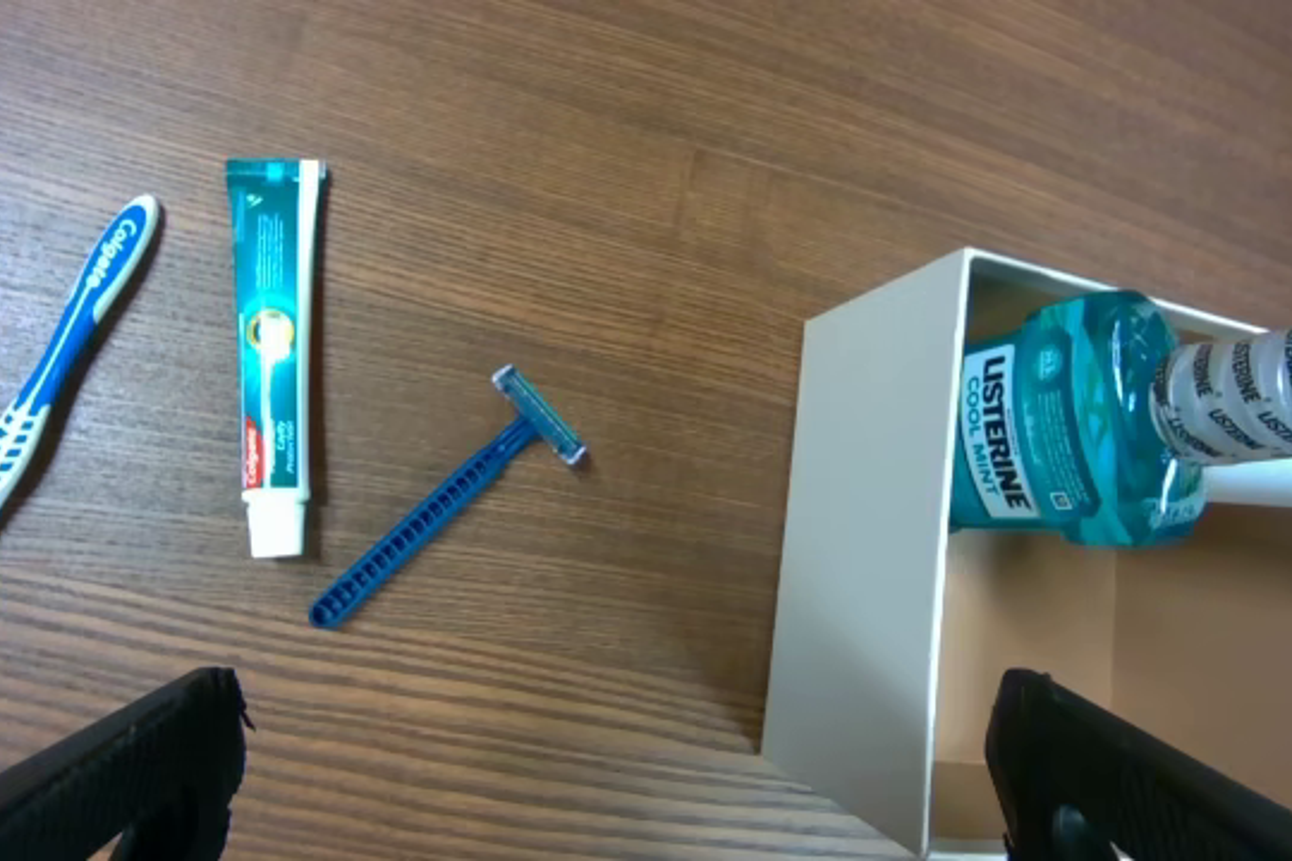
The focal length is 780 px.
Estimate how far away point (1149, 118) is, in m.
0.419
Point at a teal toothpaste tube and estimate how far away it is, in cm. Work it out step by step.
Location: (271, 182)
Edge pixels: (276, 159), (276, 556)
Size in pixels = 556 - 159 = 397 px
Physical size ~ 14.2 cm
Distance = focal length * physical size / size in pixels = 780 * 14.2 / 397 = 27.9 cm
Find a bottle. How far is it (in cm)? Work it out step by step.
Location: (1106, 407)
Edge pixels: (1152, 544), (1169, 325)
Size in pixels = sqrt((1169 - 1152)**2 + (544 - 325)**2) = 220 px
Physical size ~ 6.2 cm
Distance = focal length * physical size / size in pixels = 780 * 6.2 / 220 = 22.0 cm
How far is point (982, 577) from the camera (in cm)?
35.1
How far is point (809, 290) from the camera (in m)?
0.345
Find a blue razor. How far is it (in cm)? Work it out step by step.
Location: (537, 422)
Edge pixels: (311, 618), (549, 406)
Size in pixels = sqrt((549 - 311)**2 + (618 - 406)**2) = 319 px
Physical size ~ 11.1 cm
Distance = focal length * physical size / size in pixels = 780 * 11.1 / 319 = 27.1 cm
